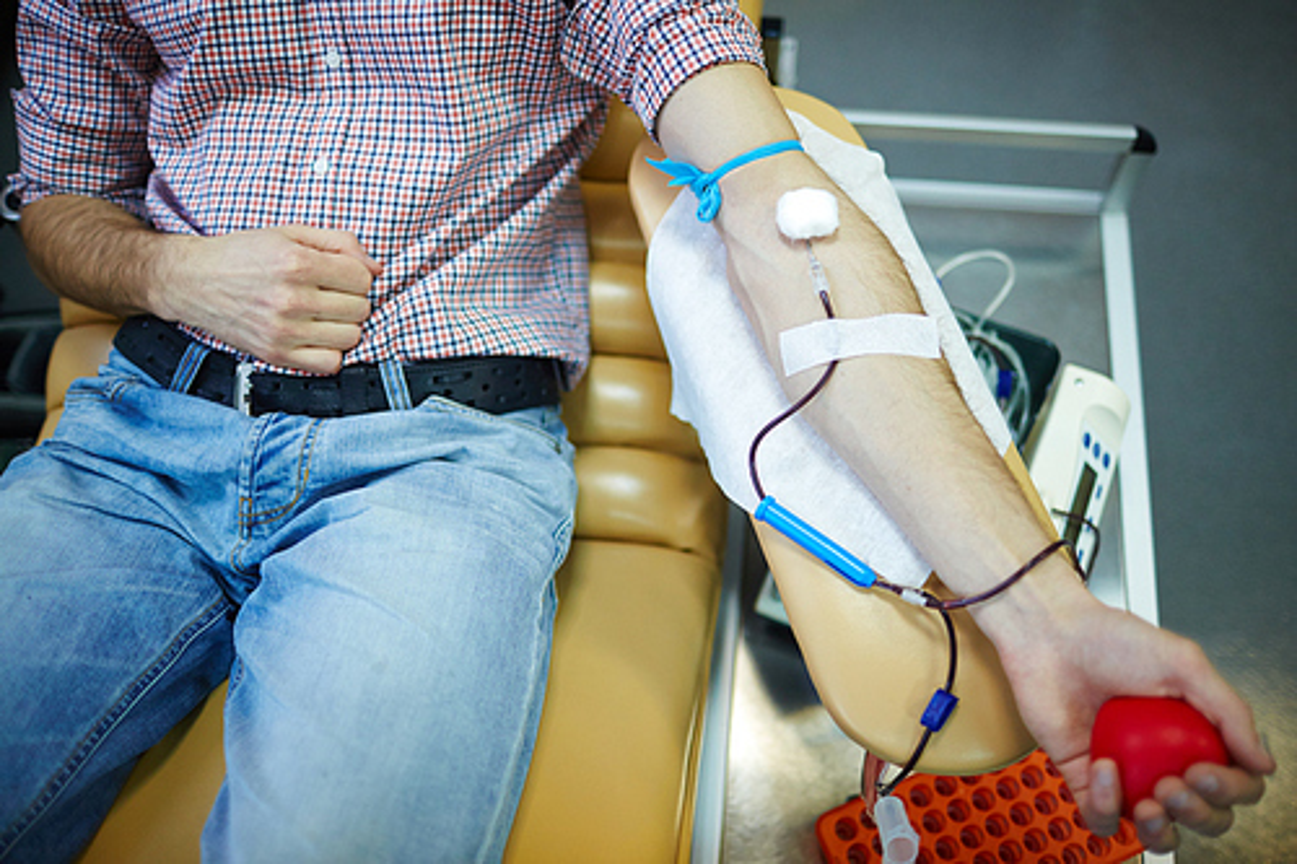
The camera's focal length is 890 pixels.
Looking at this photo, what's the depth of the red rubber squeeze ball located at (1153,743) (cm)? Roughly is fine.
roughly 39 centimetres

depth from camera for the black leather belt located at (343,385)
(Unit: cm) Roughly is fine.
roughly 63 centimetres

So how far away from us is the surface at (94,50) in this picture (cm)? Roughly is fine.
roughly 67 centimetres

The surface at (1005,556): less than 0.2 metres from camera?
no

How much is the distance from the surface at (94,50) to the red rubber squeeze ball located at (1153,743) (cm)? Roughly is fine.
roughly 81 centimetres

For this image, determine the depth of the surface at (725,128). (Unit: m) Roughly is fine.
roughly 0.57 metres

